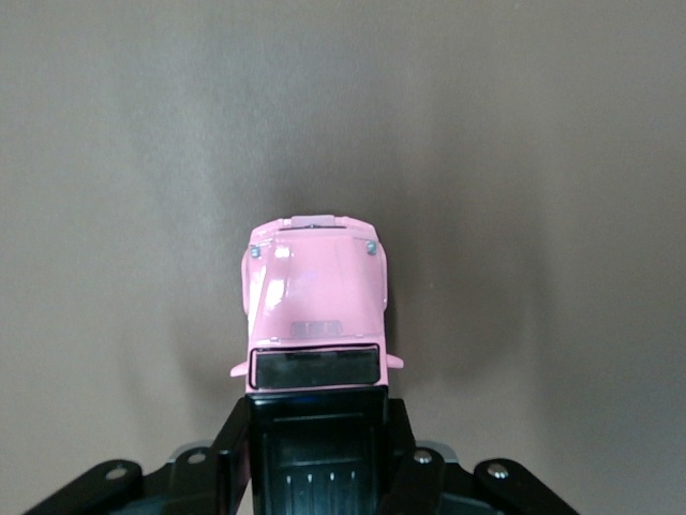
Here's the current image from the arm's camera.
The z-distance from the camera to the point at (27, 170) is 0.16 m.
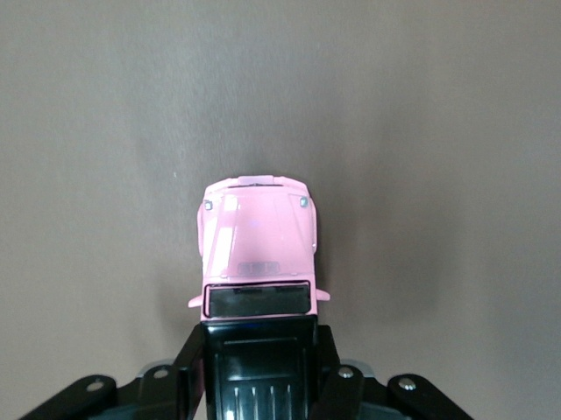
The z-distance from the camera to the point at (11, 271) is 0.17 m.
